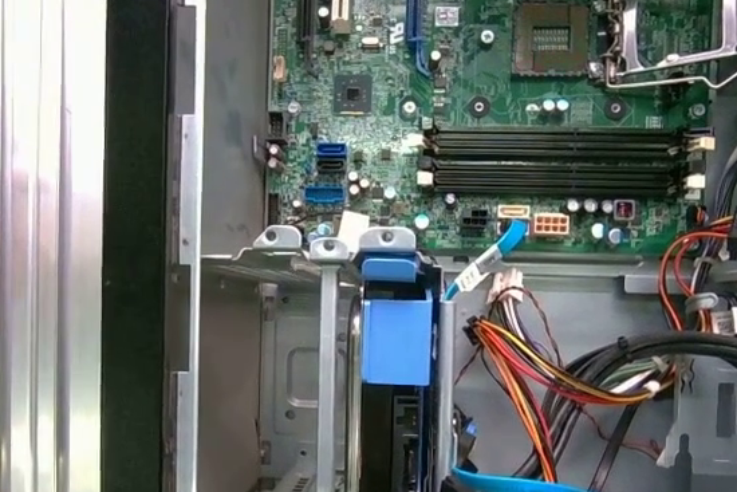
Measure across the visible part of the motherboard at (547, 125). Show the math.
Real span ≈ 23.6 cm
Edges: (270, 124), (705, 127)
Span in pixels = √((705 - 270)² + (127 - 124)²) = 435 px
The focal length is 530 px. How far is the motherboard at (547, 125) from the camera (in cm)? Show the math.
Distance from the camera = focal length · real span / span in pixels = 530 · 23.6 / 435 = 28.8 cm
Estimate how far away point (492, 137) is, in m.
0.29
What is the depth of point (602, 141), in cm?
28.8
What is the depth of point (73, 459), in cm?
34.3
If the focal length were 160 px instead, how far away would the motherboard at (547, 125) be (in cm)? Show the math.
Distance from the camera = focal length · real span / span in pixels = 160 · 23.6 / 435 = 8.7 cm
